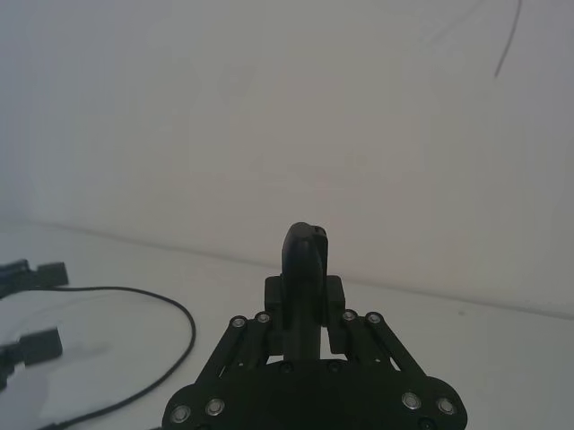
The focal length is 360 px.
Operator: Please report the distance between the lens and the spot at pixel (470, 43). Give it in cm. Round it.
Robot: 44 cm
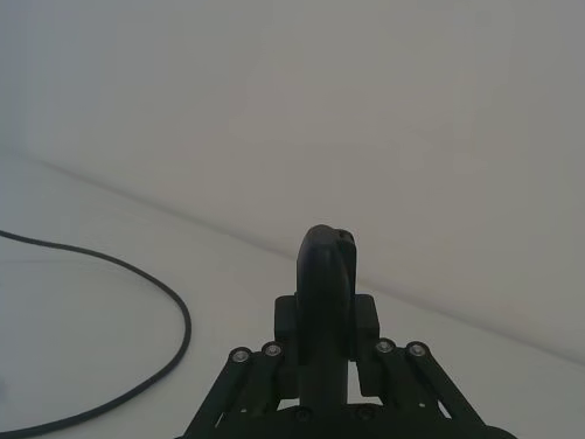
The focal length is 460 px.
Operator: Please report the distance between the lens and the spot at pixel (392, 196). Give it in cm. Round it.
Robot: 46 cm
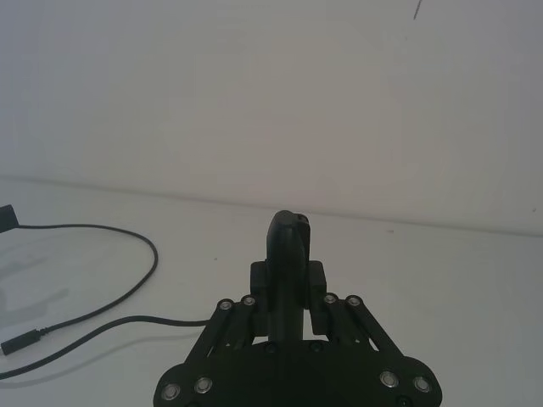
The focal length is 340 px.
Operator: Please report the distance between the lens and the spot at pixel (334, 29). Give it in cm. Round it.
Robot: 49 cm
